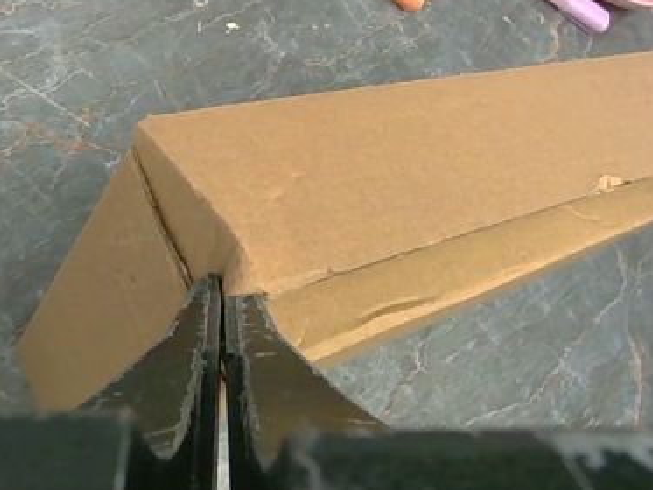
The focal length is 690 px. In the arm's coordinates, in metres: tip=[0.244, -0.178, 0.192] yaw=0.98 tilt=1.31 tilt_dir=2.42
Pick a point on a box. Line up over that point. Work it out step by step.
Box: at (375, 207)
Going straight down, the gripper lands at: (47, 398)
Offset right in the image: about 0.036 m
Offset up in the image: about 0.024 m
Image right, in the arm's axes = (cos(yaw), sin(yaw)) = (cos(0.98), sin(0.98)) = (0.557, 0.830)
Image up, in the arm's axes = (-sin(yaw), cos(yaw)) = (-0.830, 0.557)
Move = offset right * image right + offset up * image up = 0.036 * (0.557, 0.830) + 0.024 * (-0.830, 0.557) = (0.000, 0.043) m
New position = tip + move = (0.244, -0.178) + (0.000, 0.043) = (0.244, -0.135) m
Length of the move = sqrt(0.000^2 + 0.043^2) = 0.043 m
Already lined up (within 0.02 m)? 0.043 >= 0.02, so no
